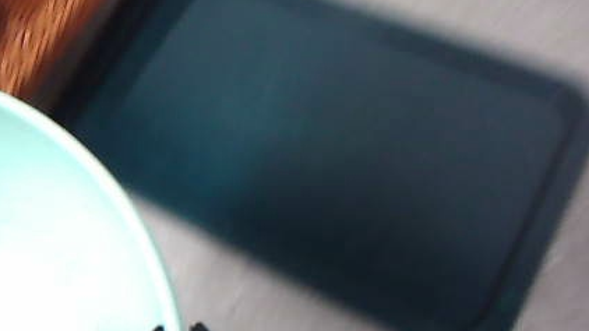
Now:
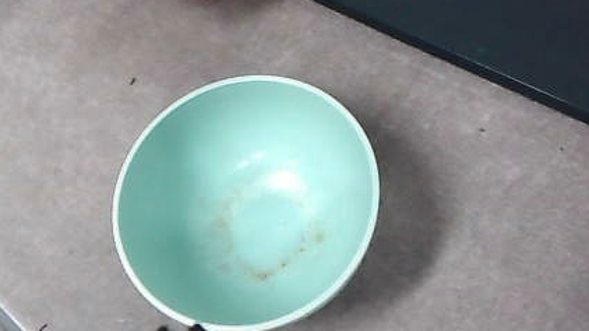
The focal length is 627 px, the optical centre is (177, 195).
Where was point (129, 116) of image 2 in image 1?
out of view
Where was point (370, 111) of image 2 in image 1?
hidden
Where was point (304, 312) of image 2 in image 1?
out of view
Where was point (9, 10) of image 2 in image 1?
out of view
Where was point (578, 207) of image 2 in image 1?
out of view
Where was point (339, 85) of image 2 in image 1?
hidden
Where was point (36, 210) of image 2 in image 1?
out of view
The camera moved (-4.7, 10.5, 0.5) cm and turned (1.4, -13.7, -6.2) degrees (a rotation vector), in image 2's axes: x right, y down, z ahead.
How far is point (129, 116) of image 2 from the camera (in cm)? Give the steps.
In image 1: out of view, so can't triangulate
Depth by eye ≈ 38.0 cm
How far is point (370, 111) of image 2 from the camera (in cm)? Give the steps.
In image 1: hidden, so can't triangulate
Depth by eye ≈ 32.6 cm
